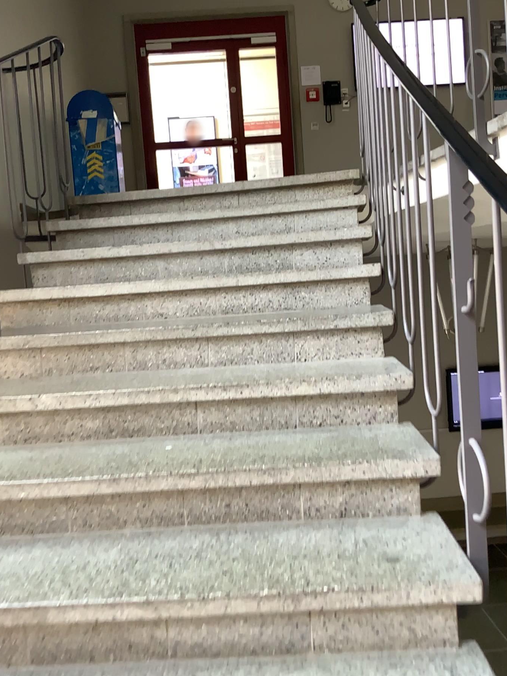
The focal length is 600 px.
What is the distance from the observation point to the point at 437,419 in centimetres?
161

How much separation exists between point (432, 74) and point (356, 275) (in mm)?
985

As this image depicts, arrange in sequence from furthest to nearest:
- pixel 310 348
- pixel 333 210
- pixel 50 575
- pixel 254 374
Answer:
pixel 333 210 > pixel 310 348 > pixel 254 374 > pixel 50 575

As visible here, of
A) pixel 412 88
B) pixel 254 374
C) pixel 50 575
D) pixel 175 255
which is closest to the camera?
pixel 412 88

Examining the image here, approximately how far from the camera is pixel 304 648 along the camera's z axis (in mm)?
1259

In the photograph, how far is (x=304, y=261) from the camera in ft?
8.34

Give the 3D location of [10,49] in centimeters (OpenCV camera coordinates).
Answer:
(-148, -176, 362)

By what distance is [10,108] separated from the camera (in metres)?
2.95

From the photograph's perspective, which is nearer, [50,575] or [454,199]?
[454,199]

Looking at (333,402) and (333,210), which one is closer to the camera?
(333,402)

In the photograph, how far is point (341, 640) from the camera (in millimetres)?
1260

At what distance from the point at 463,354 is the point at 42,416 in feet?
4.28

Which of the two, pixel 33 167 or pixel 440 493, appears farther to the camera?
pixel 33 167

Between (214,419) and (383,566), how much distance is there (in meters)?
0.72

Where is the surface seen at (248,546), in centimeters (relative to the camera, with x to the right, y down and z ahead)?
(-1, 49, 143)

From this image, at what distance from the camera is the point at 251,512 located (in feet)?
5.12

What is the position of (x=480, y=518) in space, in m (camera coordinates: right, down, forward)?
(0.48, 0.38, 1.28)

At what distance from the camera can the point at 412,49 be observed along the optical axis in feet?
8.98

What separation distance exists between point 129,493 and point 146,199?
1941 millimetres

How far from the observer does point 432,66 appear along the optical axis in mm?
2599

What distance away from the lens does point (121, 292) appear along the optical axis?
8.06ft

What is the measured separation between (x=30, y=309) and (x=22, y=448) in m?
0.85

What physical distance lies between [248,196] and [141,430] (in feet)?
5.58
